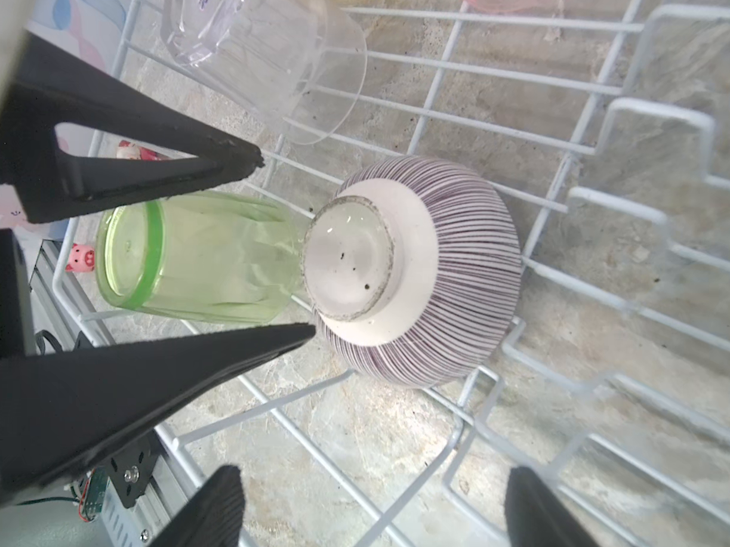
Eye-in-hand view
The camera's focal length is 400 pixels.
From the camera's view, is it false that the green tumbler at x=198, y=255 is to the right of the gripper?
Yes.

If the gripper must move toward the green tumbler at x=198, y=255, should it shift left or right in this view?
Left.

